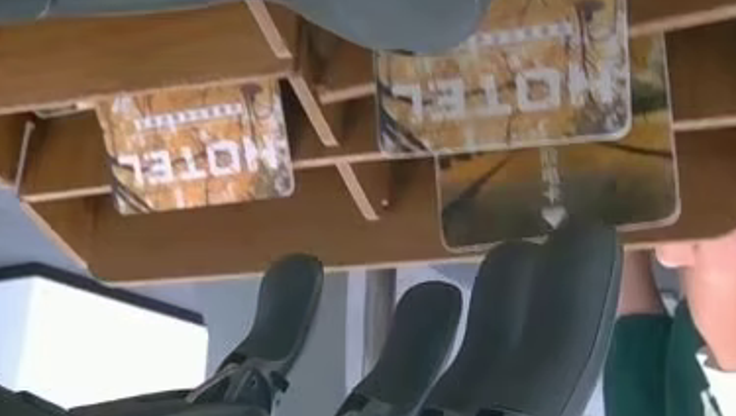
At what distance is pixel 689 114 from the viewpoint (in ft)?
0.578

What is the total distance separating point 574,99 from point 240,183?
8.8 centimetres

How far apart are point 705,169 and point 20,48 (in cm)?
16.9

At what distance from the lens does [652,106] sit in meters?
0.173

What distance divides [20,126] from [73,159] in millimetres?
19

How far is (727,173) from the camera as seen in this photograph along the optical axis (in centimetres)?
19.3

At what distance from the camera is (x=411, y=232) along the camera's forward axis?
0.222 m

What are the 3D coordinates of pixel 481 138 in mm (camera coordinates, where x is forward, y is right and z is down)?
(178, 24, -14)

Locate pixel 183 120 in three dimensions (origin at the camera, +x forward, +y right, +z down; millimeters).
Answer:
(222, -45, -21)

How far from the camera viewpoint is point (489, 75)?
0.176 m

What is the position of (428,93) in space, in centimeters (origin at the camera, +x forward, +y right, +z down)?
(18.1, 1.3, -2.4)

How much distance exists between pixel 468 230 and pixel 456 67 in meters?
0.037

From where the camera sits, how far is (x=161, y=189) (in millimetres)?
227

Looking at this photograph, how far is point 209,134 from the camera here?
0.219m

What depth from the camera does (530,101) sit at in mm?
174

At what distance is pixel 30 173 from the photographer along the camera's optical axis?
25.0 cm

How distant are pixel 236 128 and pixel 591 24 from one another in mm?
92
